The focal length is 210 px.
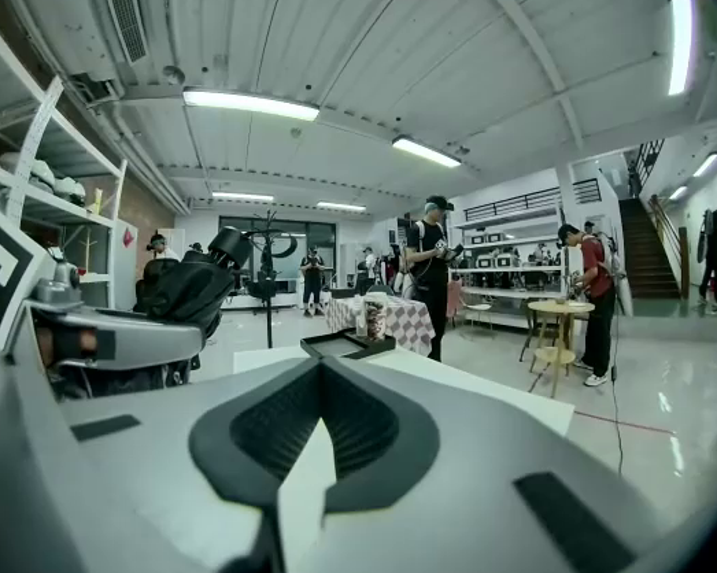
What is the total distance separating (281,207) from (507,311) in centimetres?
542.4

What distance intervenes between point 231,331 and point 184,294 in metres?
3.843

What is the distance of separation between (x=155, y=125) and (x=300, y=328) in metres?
3.791

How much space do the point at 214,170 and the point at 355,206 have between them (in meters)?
3.082

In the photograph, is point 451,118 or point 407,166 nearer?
point 451,118

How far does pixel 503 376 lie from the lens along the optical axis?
72.39 inches

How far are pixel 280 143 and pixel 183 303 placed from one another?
317.5cm

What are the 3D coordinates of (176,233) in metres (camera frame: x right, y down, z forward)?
(-3.517, -0.947, 2.997)

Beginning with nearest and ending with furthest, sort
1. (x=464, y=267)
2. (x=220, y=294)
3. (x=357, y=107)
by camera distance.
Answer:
(x=220, y=294) < (x=357, y=107) < (x=464, y=267)

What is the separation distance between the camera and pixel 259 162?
2803 millimetres

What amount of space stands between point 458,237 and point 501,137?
2.294 meters

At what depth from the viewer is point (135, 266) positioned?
53.26 inches

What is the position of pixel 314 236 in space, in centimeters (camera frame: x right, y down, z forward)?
(-114.5, -131.7, 524.2)

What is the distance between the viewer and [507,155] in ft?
9.068

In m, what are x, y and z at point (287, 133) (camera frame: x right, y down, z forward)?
(-0.893, -2.012, 2.171)

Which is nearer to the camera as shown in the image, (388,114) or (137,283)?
(137,283)

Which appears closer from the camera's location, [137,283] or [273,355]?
[273,355]

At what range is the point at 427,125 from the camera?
2159mm

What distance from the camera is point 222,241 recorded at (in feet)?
0.558

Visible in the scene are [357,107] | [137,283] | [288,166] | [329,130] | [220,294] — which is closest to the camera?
[220,294]

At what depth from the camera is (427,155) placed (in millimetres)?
2339

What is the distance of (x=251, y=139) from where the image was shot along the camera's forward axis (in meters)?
2.149

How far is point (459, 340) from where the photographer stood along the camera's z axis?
2.915 metres
